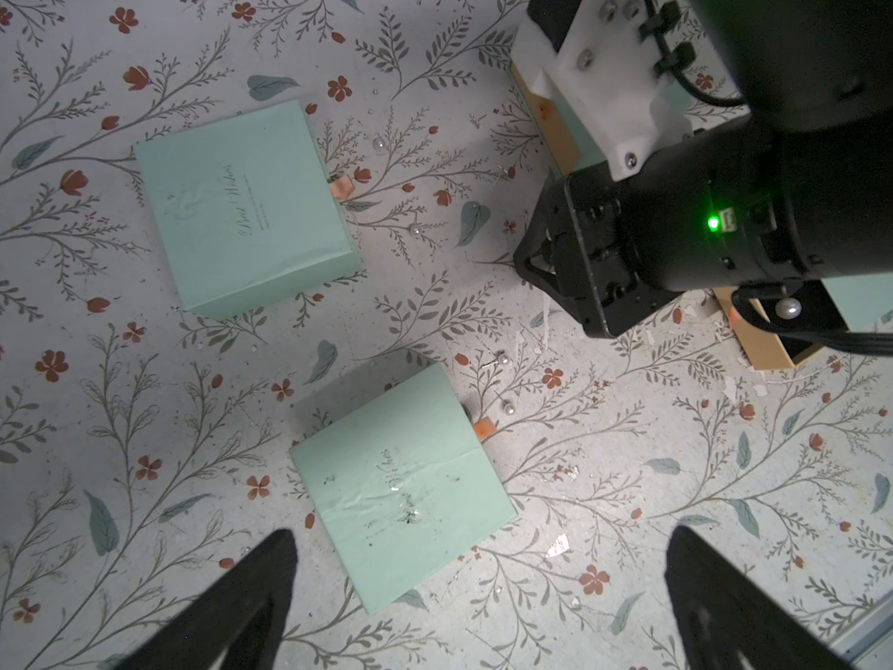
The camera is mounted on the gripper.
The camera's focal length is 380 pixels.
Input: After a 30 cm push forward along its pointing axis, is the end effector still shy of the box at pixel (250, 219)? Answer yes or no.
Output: No
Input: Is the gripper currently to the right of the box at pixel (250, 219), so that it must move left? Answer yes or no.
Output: Yes
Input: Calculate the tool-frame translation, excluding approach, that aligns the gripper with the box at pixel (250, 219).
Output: Left 12.5 cm, then up 4.8 cm
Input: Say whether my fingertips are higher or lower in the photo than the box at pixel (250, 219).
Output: Lower
